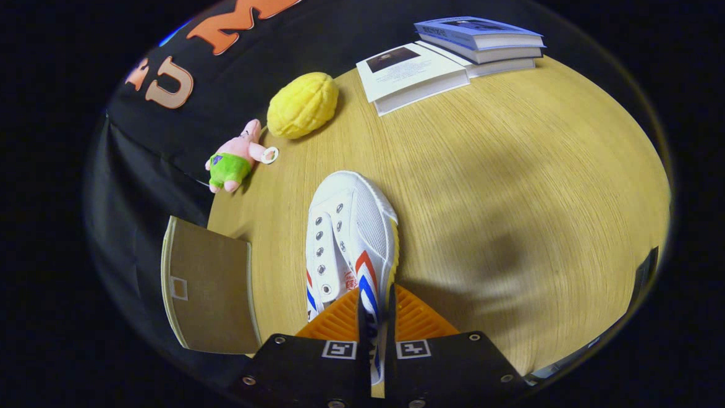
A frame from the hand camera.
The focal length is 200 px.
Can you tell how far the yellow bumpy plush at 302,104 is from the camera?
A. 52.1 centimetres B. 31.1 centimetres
B
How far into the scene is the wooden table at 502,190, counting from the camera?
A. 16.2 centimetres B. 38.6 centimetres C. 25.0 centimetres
A
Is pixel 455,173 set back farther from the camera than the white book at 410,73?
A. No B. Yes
A
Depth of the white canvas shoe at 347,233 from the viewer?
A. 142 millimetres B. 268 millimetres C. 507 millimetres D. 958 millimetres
A
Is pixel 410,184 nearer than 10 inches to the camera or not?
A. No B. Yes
B
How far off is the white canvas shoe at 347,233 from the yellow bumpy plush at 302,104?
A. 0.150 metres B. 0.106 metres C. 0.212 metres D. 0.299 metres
D
